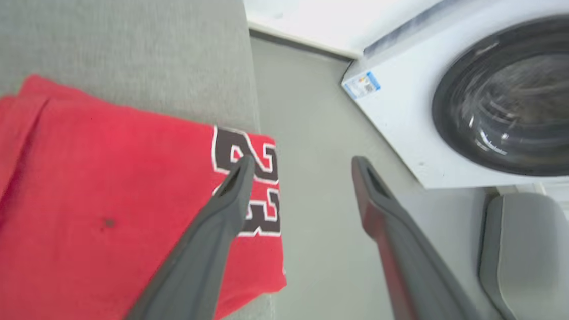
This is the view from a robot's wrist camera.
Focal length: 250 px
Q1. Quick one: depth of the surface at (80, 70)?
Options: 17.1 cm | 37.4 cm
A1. 17.1 cm

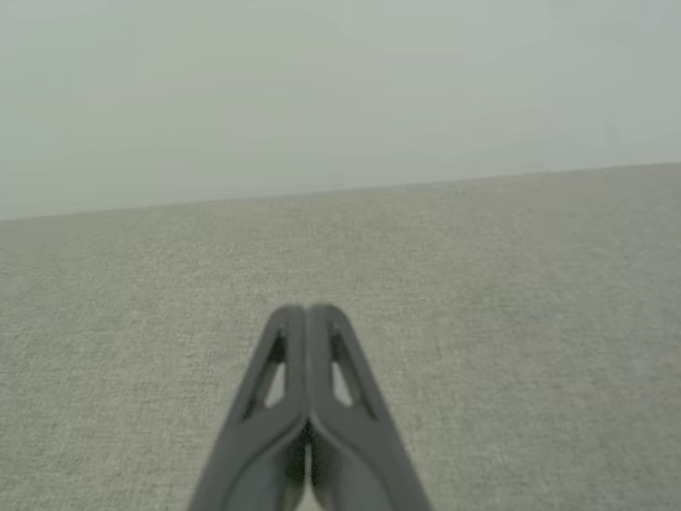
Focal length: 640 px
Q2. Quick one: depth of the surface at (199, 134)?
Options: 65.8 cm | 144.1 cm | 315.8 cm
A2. 65.8 cm

